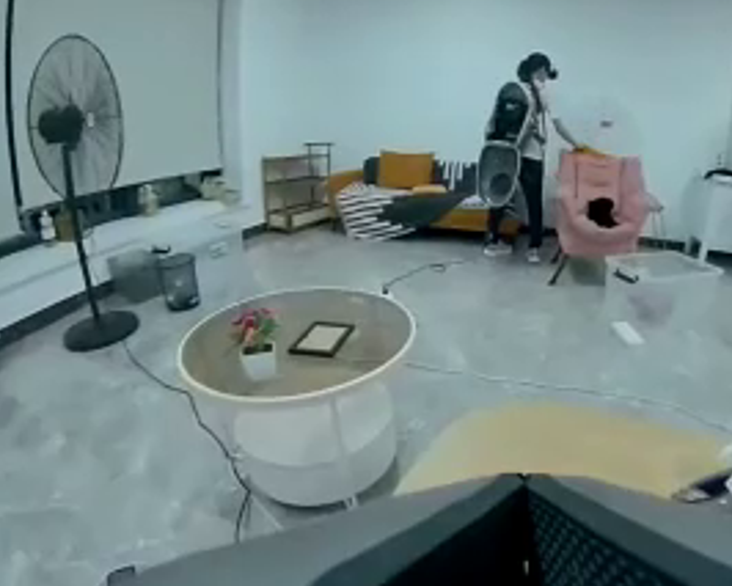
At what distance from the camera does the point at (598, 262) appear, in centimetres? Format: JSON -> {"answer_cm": 286.5}
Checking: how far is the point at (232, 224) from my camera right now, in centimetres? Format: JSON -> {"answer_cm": 364.8}
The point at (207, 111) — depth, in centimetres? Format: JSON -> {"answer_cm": 351.0}
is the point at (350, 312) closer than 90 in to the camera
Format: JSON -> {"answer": true}
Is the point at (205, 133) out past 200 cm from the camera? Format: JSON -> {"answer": true}
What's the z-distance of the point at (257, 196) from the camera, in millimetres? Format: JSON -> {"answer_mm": 3980}
